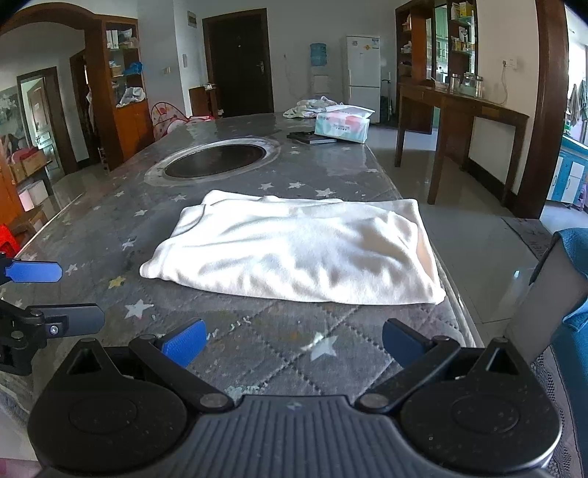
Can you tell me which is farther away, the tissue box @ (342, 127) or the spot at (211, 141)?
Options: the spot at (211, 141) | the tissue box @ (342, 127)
the spot at (211, 141)
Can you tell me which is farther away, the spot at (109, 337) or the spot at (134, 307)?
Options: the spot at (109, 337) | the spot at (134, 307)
the spot at (134, 307)
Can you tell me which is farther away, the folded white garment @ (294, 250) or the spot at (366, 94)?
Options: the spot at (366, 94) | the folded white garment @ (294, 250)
the spot at (366, 94)
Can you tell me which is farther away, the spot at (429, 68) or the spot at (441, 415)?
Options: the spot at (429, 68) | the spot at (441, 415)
the spot at (429, 68)
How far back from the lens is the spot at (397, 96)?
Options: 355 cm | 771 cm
355 cm
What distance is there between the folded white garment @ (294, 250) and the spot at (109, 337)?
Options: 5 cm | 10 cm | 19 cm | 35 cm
19 cm
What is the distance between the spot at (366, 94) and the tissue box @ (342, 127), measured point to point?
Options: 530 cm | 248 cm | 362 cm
362 cm
